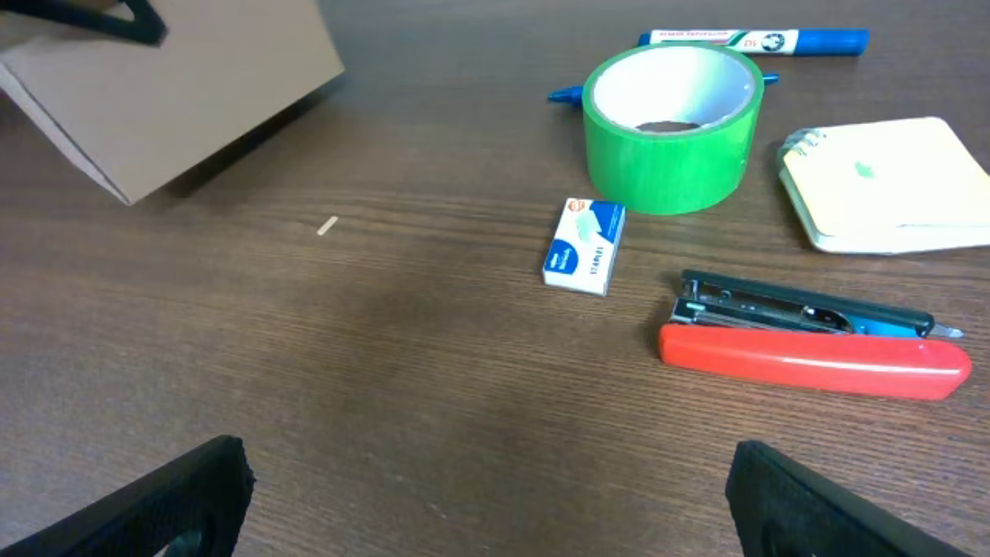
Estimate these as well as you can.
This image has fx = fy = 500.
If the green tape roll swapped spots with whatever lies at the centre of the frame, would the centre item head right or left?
right
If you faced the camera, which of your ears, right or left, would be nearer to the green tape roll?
left
